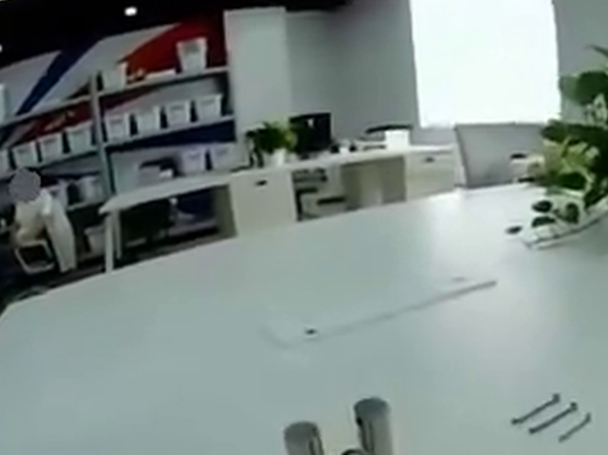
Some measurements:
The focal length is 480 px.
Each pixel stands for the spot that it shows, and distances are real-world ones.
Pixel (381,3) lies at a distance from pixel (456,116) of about 1.7 m.
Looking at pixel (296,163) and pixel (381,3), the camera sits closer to pixel (296,163).
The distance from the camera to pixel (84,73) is 4.9 m.
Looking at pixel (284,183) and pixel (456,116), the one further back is pixel (456,116).
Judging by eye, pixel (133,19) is 5.0 m from the camera.
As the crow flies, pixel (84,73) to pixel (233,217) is 3.3 m.
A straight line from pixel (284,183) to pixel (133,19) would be 3.5 m long.
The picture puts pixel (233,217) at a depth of 3.1 m.
